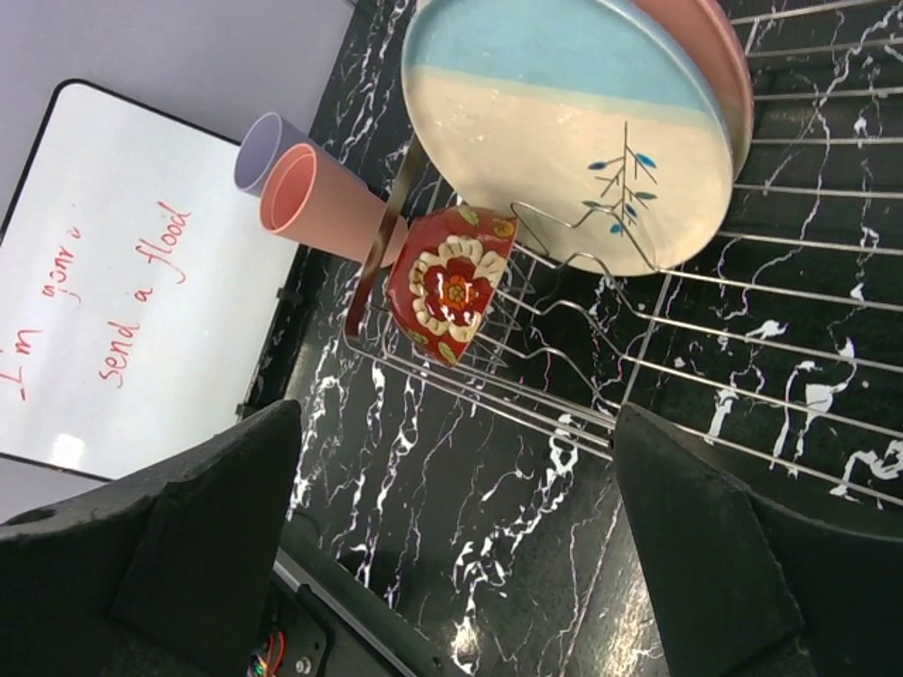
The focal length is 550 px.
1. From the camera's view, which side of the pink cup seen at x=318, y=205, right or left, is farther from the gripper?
left
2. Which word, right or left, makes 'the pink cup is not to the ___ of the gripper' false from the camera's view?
left
